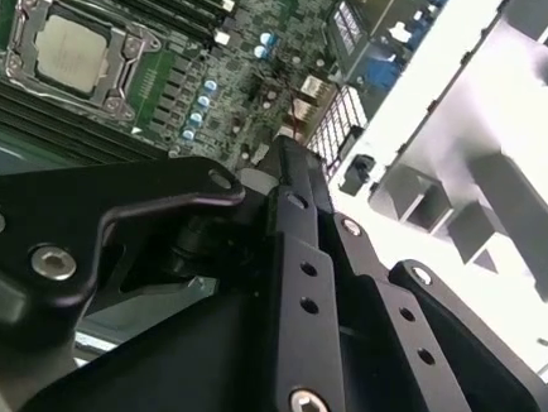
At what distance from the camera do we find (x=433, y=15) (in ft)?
0.577

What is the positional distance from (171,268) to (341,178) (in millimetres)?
114

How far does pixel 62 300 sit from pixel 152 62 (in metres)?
0.292

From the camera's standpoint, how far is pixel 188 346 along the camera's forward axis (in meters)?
0.076

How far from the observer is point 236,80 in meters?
0.341

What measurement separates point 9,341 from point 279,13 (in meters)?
0.287

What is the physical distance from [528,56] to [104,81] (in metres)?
0.291

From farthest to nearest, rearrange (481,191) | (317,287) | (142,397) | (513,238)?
(481,191) → (513,238) → (317,287) → (142,397)

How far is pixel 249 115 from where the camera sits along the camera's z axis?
1.164ft

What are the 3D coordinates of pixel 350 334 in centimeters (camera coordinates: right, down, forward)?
(1.4, 2.4, 9.6)

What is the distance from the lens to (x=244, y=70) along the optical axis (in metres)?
0.337

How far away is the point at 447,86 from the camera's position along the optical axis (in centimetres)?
36.1

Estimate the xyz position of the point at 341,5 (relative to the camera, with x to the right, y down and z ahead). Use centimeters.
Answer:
(4.0, -12.0, 29.8)

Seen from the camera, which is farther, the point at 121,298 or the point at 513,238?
the point at 513,238

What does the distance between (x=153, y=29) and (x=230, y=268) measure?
0.249m

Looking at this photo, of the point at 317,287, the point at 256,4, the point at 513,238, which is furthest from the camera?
the point at 513,238

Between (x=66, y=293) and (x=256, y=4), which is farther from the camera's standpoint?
(x=256, y=4)

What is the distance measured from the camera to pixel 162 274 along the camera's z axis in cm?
11.0

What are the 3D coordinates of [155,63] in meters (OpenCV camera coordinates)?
(-0.080, -0.096, 0.335)

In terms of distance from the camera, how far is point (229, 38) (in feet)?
1.055

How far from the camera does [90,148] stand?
14.47 inches

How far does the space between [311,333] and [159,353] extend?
2.4 centimetres

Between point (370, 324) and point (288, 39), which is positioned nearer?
point (370, 324)
